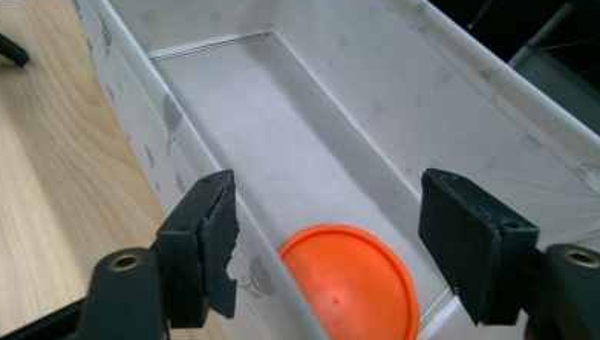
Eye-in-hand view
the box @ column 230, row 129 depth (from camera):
410 millimetres
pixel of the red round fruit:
Not in this picture
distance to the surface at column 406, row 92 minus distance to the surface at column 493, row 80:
84 millimetres
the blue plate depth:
Not in the image
